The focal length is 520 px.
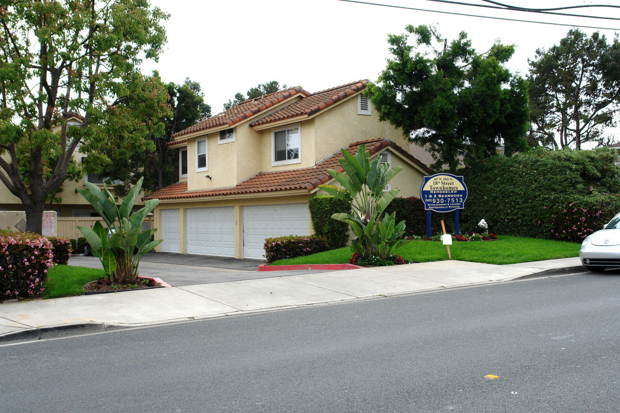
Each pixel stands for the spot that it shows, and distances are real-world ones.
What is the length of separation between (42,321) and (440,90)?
1603 centimetres

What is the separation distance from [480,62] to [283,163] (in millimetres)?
8714

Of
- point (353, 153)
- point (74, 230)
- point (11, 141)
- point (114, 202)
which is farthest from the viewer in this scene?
point (74, 230)

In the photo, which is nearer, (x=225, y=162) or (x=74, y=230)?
(x=225, y=162)

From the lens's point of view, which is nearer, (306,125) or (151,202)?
(151,202)

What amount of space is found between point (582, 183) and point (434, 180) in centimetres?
516

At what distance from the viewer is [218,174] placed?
23297 millimetres

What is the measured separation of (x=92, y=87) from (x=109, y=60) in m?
1.13

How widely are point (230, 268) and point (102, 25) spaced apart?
30.7 feet

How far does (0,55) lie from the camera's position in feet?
55.8

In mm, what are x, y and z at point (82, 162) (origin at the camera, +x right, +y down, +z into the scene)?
(-8815, -1727, 20344)

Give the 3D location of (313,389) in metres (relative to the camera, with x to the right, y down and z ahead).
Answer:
(0.03, 1.69, 4.82)

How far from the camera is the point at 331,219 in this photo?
17.8 meters

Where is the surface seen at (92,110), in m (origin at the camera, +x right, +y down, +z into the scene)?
(-7.41, -3.25, 17.83)

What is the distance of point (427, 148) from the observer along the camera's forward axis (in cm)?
2330

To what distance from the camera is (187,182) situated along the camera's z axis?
26250 millimetres

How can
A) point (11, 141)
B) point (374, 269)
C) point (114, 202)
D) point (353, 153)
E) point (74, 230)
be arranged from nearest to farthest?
point (114, 202), point (374, 269), point (11, 141), point (353, 153), point (74, 230)

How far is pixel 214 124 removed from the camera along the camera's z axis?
2289 centimetres

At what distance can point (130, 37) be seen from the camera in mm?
18109

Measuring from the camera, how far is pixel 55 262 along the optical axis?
1509cm

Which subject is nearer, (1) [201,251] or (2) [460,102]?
(2) [460,102]

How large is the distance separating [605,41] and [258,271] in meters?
31.3

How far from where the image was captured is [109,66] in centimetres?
1847
